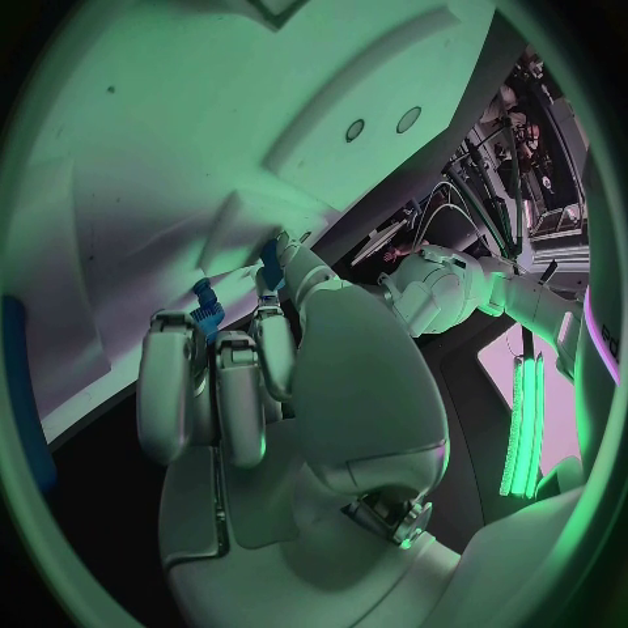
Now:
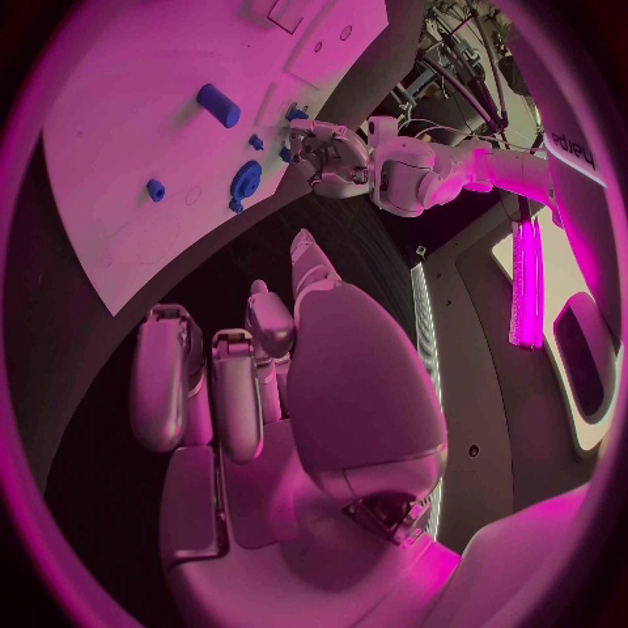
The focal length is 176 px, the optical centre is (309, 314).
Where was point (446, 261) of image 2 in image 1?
[430, 362]
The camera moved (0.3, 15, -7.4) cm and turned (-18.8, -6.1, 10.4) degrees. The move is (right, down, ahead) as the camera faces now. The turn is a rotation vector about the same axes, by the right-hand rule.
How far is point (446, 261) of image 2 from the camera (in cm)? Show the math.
Same point in image 1: (430, 362)
Lens distortion: too large to triangulate
Depth ≈ 210.5 cm
